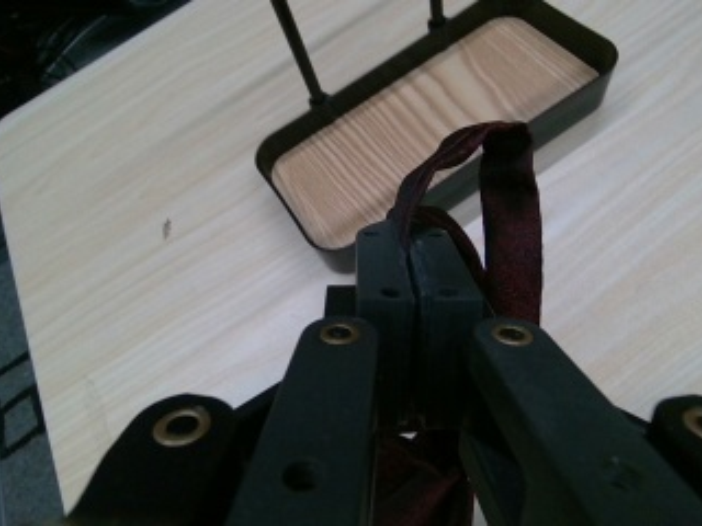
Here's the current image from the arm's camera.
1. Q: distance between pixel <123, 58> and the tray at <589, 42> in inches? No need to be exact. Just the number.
15
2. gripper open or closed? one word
Closed
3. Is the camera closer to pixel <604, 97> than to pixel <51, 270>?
Yes
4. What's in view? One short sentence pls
A gripper holding a dark red fabric strap, and a tray with a wood-look base on a pale table.
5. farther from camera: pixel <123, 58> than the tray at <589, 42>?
Yes
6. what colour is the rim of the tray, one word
Black
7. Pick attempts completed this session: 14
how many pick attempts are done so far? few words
14 pick attempts
